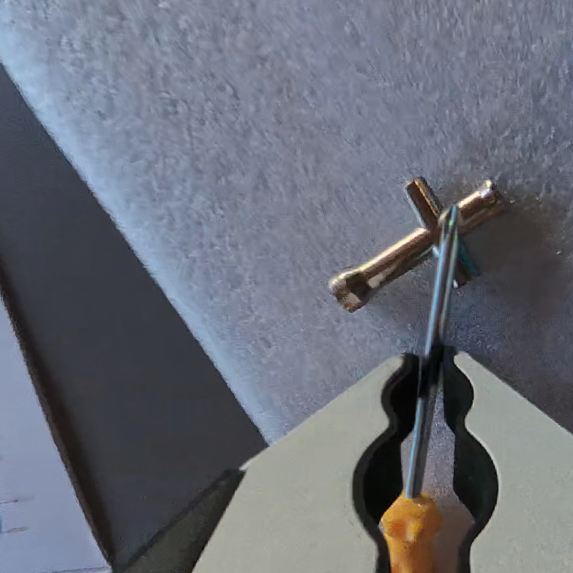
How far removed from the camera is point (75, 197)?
19.3cm

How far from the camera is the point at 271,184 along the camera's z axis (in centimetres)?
16.4

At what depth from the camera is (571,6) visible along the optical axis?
129 millimetres

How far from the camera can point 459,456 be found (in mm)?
98

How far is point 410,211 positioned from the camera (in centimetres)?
14.8

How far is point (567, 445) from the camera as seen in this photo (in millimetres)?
89

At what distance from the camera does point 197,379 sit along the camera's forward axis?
18.4 centimetres

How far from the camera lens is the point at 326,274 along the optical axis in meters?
0.160

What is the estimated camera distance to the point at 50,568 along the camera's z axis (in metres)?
0.218
